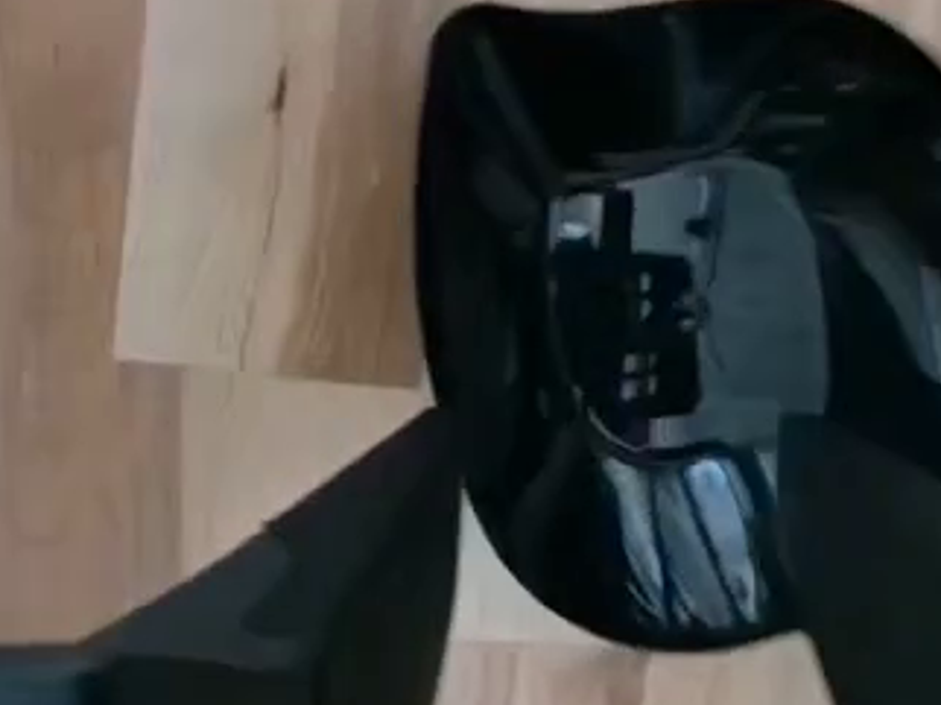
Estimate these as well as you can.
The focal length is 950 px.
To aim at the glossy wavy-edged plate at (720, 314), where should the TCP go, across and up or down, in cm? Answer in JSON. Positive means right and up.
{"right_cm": 1.4, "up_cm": 0.6}
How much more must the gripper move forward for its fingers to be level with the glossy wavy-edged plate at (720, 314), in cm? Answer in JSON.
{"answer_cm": 3.2}
